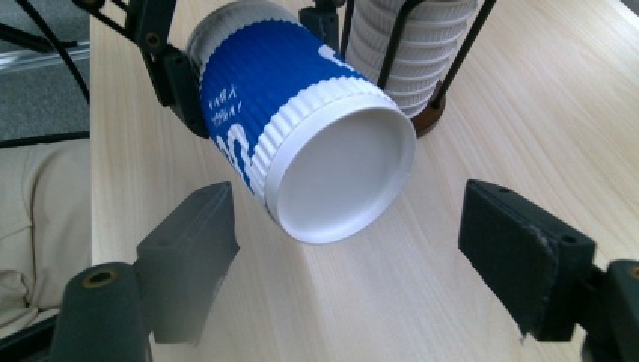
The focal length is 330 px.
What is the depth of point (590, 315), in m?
0.06
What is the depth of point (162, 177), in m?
0.25
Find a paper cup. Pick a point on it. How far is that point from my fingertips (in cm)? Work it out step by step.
Where the fingertips would meet: at (344, 205), depth ≈ 11.2 cm
Paper cup: at (314, 134), depth ≈ 9.3 cm
Ahead = object depth - fingertip depth = 9.3 - 11.2 = -1.9 cm
Right of the fingertips ≈ -1.0 cm
Down from the fingertips ≈ -2.1 cm
Distance = √(ahead² + right² + down²) = √((-1.9)² + (-1.0)² + (-2.1)²) = 3.0 cm
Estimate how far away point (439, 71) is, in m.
0.24
